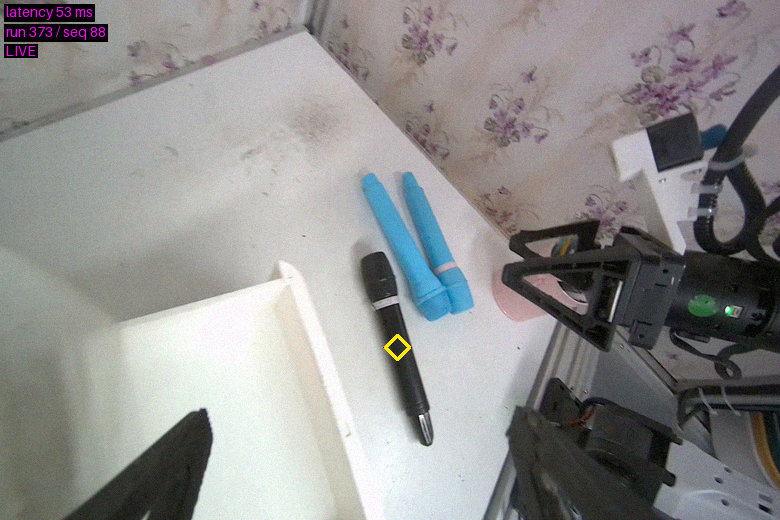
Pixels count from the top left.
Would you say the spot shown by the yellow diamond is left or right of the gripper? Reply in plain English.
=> It's right for the spot shown by the yellow diamond.
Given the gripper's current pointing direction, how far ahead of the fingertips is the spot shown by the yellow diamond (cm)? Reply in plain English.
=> That'd be 25.2cm.
